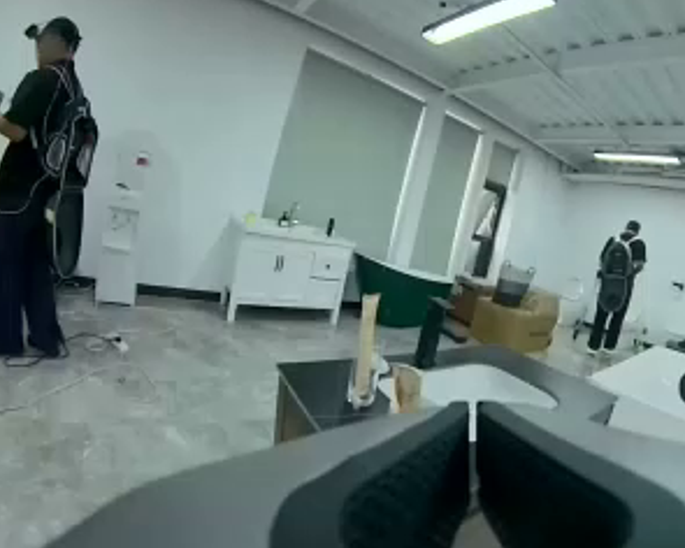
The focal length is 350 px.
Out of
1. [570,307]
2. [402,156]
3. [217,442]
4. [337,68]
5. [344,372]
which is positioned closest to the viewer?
[344,372]

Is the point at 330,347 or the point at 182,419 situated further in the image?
the point at 330,347

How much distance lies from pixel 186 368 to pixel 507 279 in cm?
290.5

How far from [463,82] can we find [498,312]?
2596mm

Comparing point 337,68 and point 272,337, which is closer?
point 272,337

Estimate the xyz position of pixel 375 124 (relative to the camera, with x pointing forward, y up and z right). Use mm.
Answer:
(3639, 1625, 291)

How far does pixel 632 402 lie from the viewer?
119.8 centimetres

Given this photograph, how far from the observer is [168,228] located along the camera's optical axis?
308.4cm

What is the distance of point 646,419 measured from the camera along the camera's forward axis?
1.132 meters

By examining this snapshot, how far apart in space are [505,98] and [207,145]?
11.021 feet

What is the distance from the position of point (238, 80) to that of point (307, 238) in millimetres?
1553

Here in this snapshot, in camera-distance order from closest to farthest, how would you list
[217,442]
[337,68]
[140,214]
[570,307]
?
[217,442], [140,214], [337,68], [570,307]

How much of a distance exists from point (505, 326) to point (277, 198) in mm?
2574

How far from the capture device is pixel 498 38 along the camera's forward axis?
97.64 inches

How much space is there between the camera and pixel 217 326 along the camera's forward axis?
9.382ft

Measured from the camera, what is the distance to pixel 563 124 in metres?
3.767

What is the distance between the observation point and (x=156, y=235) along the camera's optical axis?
3059mm

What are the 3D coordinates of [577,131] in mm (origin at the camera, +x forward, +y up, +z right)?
(3592, 1869, 2959)

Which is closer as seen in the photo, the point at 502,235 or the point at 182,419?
the point at 182,419

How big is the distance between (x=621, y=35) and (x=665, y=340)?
3.683 metres

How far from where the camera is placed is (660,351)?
6.229 feet

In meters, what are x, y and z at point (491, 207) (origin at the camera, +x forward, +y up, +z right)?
(4.712, 0.959, 2.127)

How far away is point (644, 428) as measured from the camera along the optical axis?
1136mm
